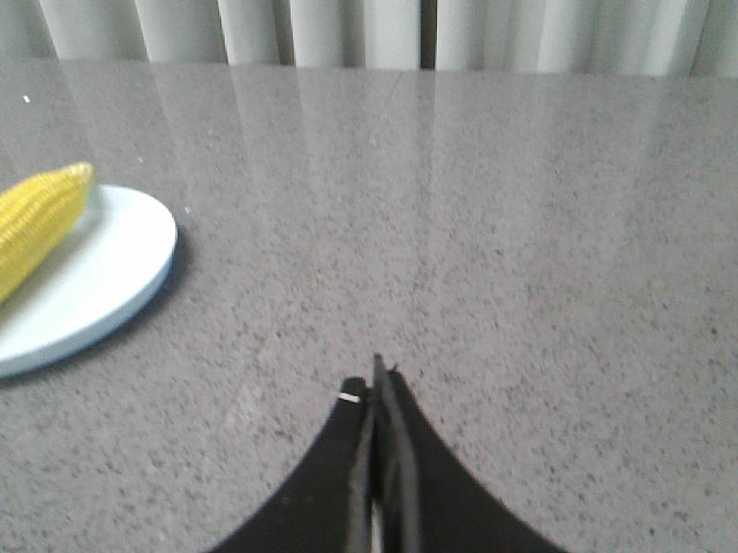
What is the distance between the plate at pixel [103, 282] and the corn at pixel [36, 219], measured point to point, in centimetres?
Just about 5.5 centimetres.
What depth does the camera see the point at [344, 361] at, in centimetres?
Close to 29.8 centimetres.
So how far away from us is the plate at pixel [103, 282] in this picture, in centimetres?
It's 35.2 centimetres away.
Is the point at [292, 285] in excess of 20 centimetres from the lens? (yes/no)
yes
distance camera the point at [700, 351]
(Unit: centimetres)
Around 29.4 centimetres.
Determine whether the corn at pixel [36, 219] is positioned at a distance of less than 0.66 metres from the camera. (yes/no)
yes
